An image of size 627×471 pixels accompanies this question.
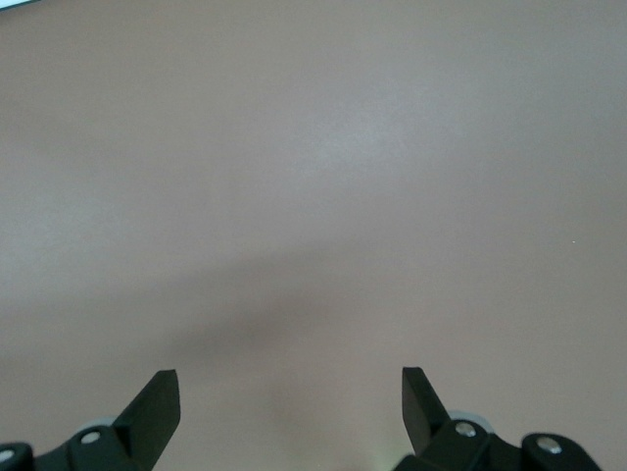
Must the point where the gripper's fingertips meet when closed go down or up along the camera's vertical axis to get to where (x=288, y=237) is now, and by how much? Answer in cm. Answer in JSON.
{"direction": "up", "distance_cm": 5.8}

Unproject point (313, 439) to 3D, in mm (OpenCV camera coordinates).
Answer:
(-4, 366, 683)

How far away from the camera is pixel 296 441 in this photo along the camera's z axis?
0.684m

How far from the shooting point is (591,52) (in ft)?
1.920

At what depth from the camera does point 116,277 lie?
647 millimetres

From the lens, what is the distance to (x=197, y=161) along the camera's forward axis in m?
0.619

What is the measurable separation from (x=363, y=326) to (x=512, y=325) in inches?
10.06

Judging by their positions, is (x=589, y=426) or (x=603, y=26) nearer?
(x=603, y=26)

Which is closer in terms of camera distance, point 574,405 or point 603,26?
point 603,26

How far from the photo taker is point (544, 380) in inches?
25.91

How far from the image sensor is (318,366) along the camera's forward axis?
26.13 inches

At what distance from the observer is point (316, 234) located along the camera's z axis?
0.632 metres

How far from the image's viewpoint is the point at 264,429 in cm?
68.2

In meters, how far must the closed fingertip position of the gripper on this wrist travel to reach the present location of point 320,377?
0.537

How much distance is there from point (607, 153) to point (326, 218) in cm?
46.5

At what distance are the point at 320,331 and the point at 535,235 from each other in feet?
1.292

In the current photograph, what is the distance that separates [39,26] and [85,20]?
7.4 centimetres

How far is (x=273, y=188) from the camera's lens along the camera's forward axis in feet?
2.046

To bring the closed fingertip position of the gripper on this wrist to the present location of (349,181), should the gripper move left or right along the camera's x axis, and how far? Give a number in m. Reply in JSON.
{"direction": "right", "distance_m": 0.065}

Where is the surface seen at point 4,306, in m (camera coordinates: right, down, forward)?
(-0.545, 0.122, 0.657)

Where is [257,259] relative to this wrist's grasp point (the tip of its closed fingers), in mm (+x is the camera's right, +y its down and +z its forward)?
(-88, -22, 476)

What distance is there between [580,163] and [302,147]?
1.481 ft

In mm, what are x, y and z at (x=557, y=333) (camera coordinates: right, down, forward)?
(417, 165, 647)

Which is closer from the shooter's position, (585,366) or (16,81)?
(16,81)

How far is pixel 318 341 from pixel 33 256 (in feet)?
1.679
